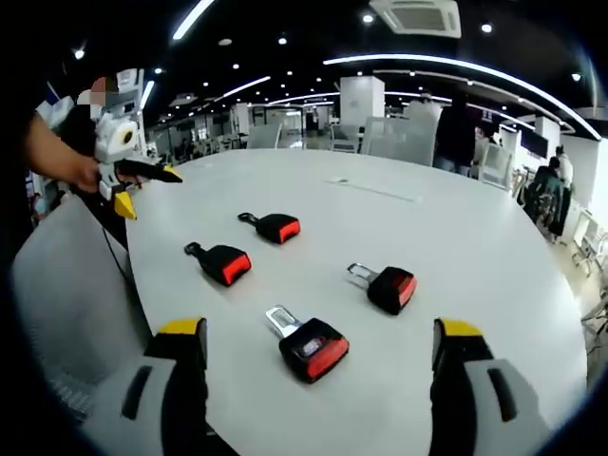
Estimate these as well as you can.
Which is more close to camera, point (325,387) or point (427,100)?
Answer:
point (325,387)
Which is more close to camera, point (366,247) or point (264,111)?
Answer:
point (366,247)
Which is more close to camera, point (248,102) or point (163,192)?
Answer:
point (163,192)
